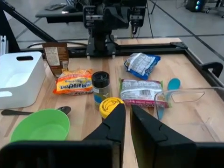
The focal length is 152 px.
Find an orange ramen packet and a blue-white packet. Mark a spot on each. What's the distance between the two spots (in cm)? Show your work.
Orange ramen packet: at (74, 82), depth ≈ 47.0 cm
Blue-white packet: at (141, 64), depth ≈ 52.1 cm
Difference in the image plane ≈ 22.6 cm
Depth difference = 52.1 − 47.0 = 5.1 cm
Straight-line distance = √(difference in the image plane² + depth difference²) = √(22.6² + 5.1²) = 23.2 cm
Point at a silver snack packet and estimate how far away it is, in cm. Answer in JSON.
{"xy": [140, 88], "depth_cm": 42.5}
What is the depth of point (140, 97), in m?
0.405
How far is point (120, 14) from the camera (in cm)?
41.7
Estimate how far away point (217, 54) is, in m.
2.596
